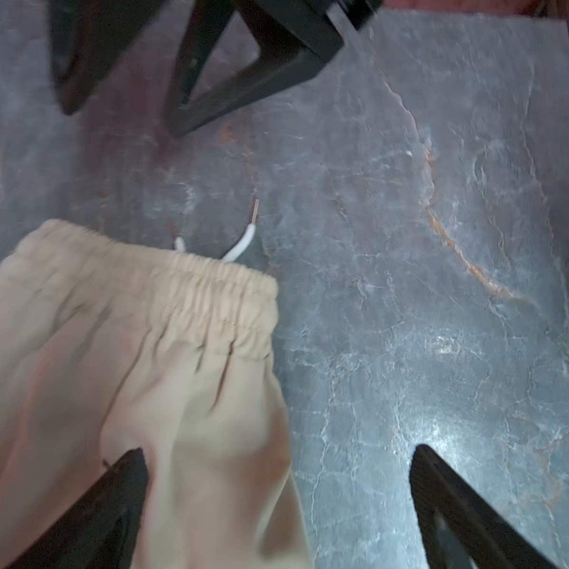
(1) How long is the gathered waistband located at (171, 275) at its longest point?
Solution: approximately 14.4 centimetres
